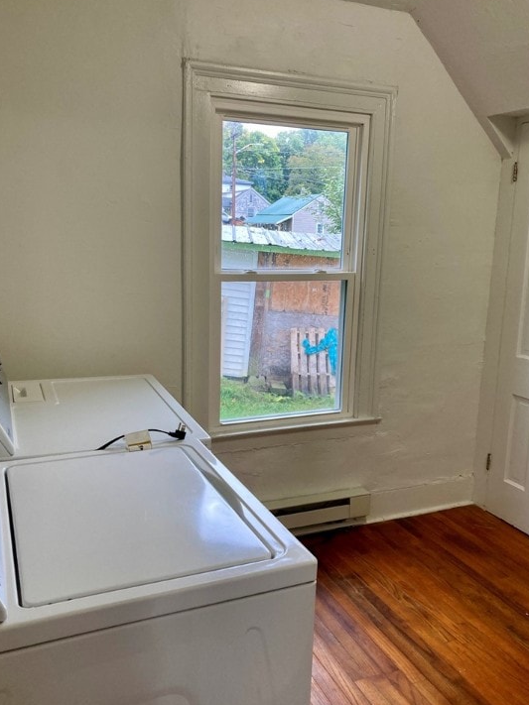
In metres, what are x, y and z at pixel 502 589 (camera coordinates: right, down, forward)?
(0.97, 0.96, 2.41)

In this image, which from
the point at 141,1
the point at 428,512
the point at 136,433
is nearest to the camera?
the point at 136,433

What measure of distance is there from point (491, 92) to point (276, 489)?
2011 millimetres

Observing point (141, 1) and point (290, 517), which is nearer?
point (141, 1)

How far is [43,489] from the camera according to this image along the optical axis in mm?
1185

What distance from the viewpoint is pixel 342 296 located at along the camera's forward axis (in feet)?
8.99

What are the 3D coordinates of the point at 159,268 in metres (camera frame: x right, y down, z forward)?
(-0.41, -0.33, 2.32)

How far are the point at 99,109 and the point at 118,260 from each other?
54 centimetres

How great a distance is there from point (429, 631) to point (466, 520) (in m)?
0.98

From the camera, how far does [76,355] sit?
87.7 inches

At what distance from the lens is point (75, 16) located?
6.67 ft

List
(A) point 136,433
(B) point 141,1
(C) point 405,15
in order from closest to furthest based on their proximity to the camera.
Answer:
(A) point 136,433, (B) point 141,1, (C) point 405,15

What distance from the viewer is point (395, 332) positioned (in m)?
2.82

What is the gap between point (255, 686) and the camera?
0.96 metres

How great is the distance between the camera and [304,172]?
2552 millimetres

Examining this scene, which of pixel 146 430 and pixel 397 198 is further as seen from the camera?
pixel 397 198

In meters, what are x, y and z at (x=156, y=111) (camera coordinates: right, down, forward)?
(-0.40, -0.90, 2.20)

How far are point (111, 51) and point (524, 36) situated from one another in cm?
156

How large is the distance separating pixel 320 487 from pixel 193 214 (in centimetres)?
139

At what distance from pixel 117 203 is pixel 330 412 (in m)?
1.35

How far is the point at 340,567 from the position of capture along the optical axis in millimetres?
2533

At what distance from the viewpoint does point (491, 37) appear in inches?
93.6

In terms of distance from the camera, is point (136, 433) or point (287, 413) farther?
point (287, 413)
